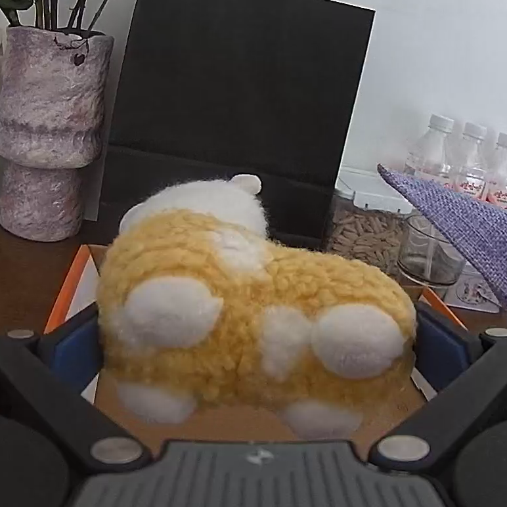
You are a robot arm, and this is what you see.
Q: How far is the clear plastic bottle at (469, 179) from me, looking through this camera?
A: 25.5 inches
